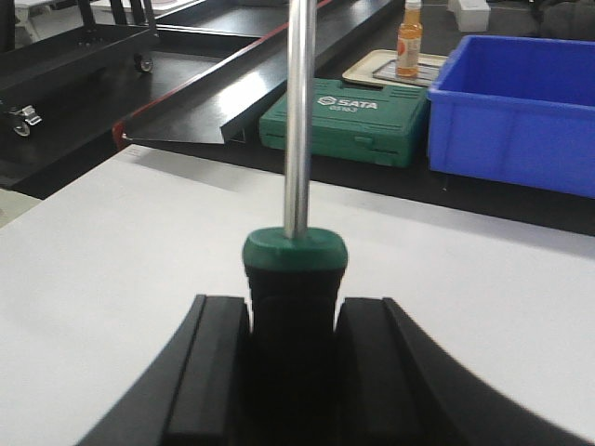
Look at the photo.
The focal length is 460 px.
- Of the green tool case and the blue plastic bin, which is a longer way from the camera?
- the green tool case
